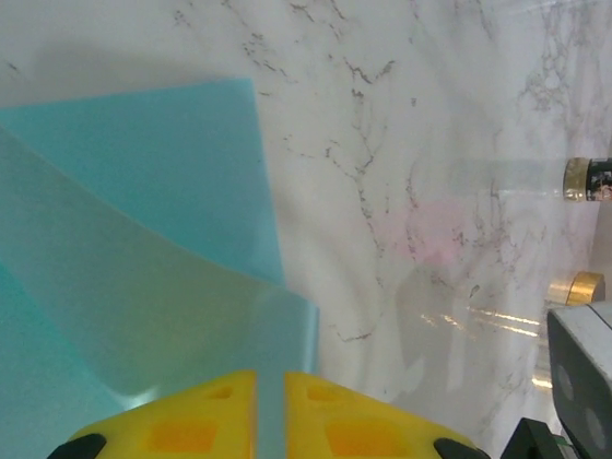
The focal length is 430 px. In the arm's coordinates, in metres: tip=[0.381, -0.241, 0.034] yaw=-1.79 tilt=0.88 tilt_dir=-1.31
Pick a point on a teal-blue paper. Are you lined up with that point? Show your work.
Teal-blue paper: at (122, 319)
Spot straight below the gripper: (207, 366)
Gap right in the picture: about -0.022 m
Gap up in the picture: about 0.018 m
Picture right, in the arm's axes = (cos(yaw), sin(yaw)) = (cos(-1.79), sin(-1.79)) = (-0.217, -0.976)
Picture up, in the arm's axes = (-sin(yaw), cos(yaw)) = (0.976, -0.217)
Move = gap right * picture right + gap up * picture up = -0.022 * (-0.217, -0.976) + 0.018 * (0.976, -0.217) = (0.022, 0.018) m
Goal = tip + move = (0.381, -0.241) + (0.022, 0.018) = (0.403, -0.223) m
Distance to move = sqrt(0.022^2 + 0.018^2) = 0.028 m
Lined up (within 0.02 m)? 0.028 >= 0.02, so no
